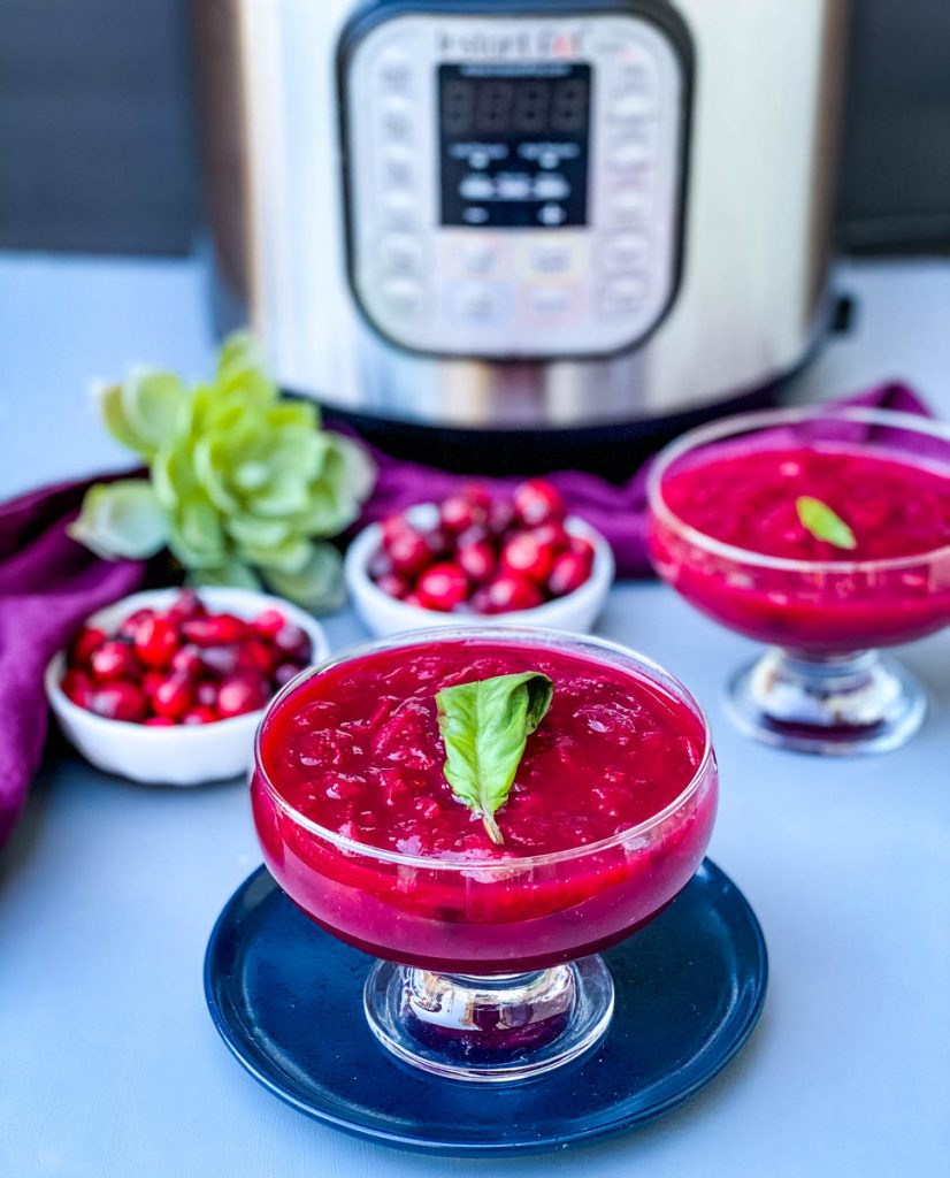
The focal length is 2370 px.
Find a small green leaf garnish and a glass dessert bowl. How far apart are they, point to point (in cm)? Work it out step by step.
Small green leaf garnish: at (490, 736), depth ~ 61.2 cm
Glass dessert bowl: at (442, 855), depth ~ 59.5 cm
Difference in the image plane ~ 3.1 cm
Depth difference = 61.2 - 59.5 = 1.7 cm
Total distance = sqrt(difference in the image plane**2 + depth difference**2) = sqrt(3.1**2 + 1.7**2) = 3.5 cm
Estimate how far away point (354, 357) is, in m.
0.921
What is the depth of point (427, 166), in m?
0.868
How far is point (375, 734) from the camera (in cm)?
64.3
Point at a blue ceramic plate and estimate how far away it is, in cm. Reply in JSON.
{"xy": [553, 1110], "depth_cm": 60.9}
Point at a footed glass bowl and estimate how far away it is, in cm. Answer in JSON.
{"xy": [491, 913], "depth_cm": 59.0}
